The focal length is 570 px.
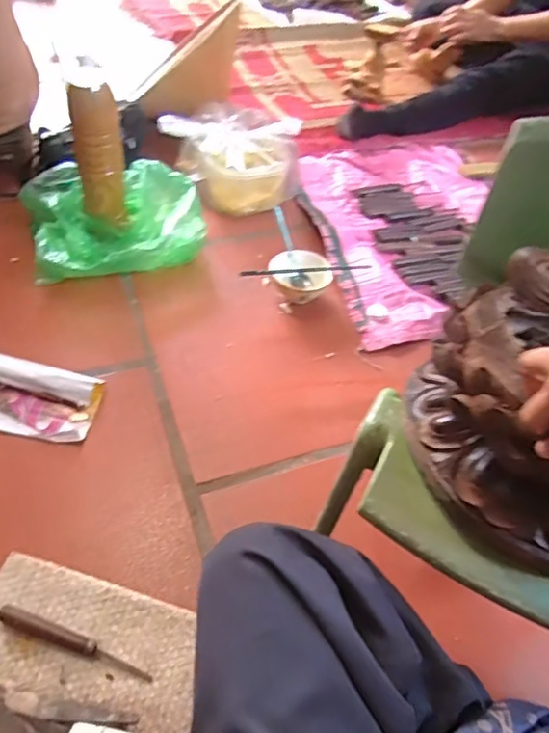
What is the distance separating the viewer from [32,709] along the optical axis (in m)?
0.586

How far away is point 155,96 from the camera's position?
1154 millimetres

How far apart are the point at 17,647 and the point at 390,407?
1.588ft

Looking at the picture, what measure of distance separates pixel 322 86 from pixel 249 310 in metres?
0.823

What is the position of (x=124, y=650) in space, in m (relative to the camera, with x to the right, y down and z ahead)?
(-0.166, 0.314, 0.635)

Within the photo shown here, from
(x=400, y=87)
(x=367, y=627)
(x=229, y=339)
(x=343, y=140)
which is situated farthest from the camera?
(x=400, y=87)

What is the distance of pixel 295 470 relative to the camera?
80.3cm

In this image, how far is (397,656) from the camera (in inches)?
18.23

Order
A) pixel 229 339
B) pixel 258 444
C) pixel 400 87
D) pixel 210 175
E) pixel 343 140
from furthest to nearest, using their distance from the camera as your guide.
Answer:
pixel 400 87
pixel 343 140
pixel 210 175
pixel 229 339
pixel 258 444

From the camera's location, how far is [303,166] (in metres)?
1.245

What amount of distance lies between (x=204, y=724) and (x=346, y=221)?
0.928m

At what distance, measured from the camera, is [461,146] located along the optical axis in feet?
4.528

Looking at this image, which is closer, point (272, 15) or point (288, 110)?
point (288, 110)

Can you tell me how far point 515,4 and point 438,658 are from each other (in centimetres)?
168.5

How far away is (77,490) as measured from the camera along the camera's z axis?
769 millimetres

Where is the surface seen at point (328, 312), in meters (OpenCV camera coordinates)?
(0.095, -0.095, 1.002)

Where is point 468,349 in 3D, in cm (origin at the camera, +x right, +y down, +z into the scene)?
(15.4, -1.3, 45.7)

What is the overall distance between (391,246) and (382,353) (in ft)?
0.906

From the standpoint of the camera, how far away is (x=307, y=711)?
406mm

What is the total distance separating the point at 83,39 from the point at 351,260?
3.655 ft

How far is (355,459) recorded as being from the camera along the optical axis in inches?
21.91

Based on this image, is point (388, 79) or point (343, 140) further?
point (388, 79)

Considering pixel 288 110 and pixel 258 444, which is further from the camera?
pixel 288 110
